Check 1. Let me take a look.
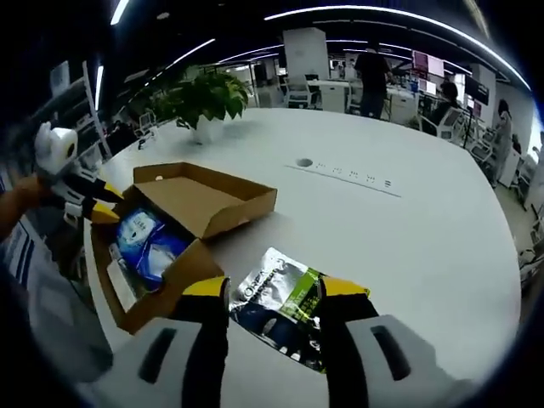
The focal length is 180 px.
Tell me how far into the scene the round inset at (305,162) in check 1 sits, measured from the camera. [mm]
451

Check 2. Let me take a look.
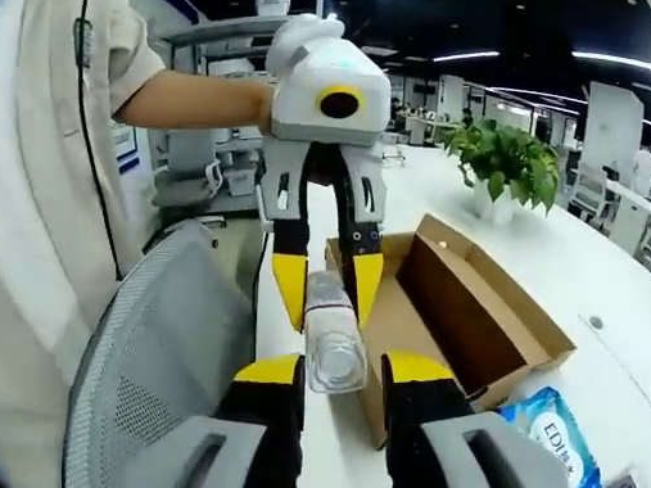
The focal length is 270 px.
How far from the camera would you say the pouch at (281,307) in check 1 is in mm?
195

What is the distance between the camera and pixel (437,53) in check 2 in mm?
4598

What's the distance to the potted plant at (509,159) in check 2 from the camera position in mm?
551

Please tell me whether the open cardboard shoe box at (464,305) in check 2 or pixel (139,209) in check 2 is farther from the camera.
pixel (139,209) in check 2

